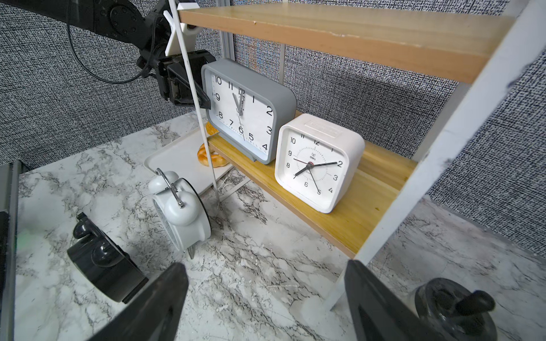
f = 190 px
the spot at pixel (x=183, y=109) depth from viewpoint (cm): 83
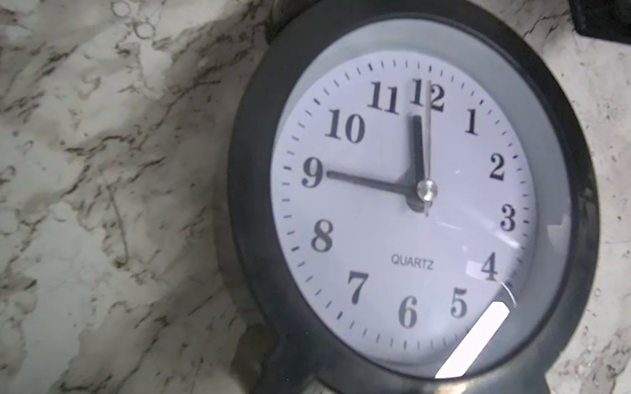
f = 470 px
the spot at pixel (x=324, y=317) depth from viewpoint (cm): 10
